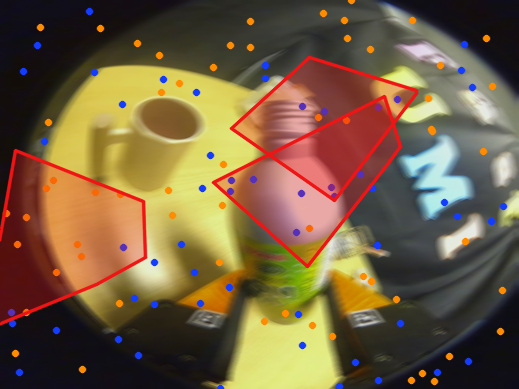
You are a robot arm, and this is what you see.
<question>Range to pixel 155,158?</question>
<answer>17.1 cm</answer>
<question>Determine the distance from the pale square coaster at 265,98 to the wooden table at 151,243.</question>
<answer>47.8 cm</answer>
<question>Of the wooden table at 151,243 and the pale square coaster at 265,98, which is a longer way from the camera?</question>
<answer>the pale square coaster</answer>
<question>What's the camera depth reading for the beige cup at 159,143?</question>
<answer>15.3 cm</answer>
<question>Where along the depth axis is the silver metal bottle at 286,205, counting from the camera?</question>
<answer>7.3 cm</answer>
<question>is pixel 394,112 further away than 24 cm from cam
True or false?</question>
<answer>true</answer>
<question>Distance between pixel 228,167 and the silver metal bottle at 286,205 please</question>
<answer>29.9 cm</answer>
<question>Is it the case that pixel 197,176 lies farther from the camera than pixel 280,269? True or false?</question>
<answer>true</answer>
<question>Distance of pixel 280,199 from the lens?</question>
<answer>7.4 cm</answer>
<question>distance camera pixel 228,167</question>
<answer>35.4 cm</answer>
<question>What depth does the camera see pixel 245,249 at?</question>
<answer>8.8 cm</answer>
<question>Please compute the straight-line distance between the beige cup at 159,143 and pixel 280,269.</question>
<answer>16.9 cm</answer>
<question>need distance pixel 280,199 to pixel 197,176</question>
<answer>25.1 cm</answer>
